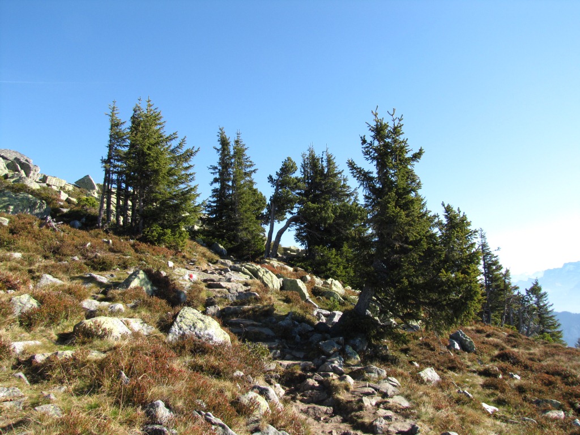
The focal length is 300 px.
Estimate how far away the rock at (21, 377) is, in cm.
574.2
